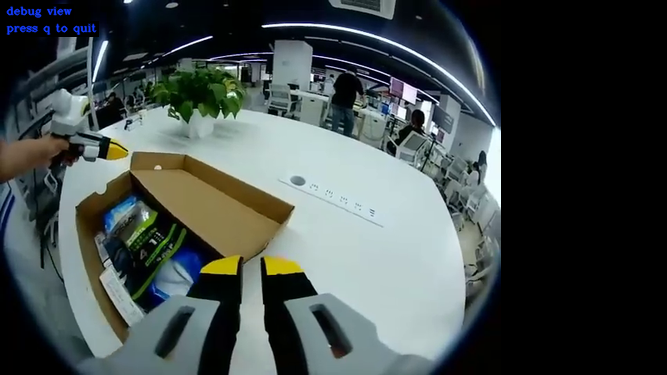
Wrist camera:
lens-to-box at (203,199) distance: 27.8 centimeters.
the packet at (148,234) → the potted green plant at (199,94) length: 48.8 centimeters.
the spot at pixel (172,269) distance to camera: 16.9 centimeters.
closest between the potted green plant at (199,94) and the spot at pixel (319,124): The potted green plant at (199,94).
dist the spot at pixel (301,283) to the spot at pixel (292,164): 43.9 centimeters.
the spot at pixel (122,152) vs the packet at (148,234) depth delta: 4.1 centimeters.
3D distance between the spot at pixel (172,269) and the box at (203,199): 13.6 centimeters.
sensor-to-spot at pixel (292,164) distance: 48.1 centimeters.
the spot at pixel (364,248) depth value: 24.6 centimeters.
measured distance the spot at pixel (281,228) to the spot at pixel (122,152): 31.5 centimeters.
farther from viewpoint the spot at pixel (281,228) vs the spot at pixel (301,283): The spot at pixel (281,228).
